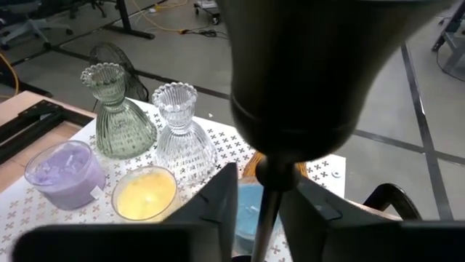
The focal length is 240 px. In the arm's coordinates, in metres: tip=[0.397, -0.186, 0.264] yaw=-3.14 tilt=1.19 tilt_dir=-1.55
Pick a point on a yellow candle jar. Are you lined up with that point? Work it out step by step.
Yellow candle jar: pixel (146, 201)
Going straight down, the gripper lands at: (254, 246)
Error right in the picture ≈ -0.084 m
Error up in the picture ≈ 0.031 m
Picture right, in the arm's axes = (cos(yaw), sin(yaw)) = (cos(-3.14), sin(-3.14)) = (-1.000, -0.002)
Picture up, in the arm's axes = (-sin(yaw), cos(yaw)) = (0.002, -1.000)
Move = error right × picture right + error up × picture up = -0.084 × (-1.000, -0.002) + 0.031 × (0.002, -1.000) = (0.084, -0.031) m
Goal = tip + move = (0.397, -0.186) + (0.084, -0.031) = (0.481, -0.217) m
Distance to move = √(0.084² + (-0.031)²) = 0.090 m
Lined up (within 0.02 m)? 0.090 ≥ 0.02, so no
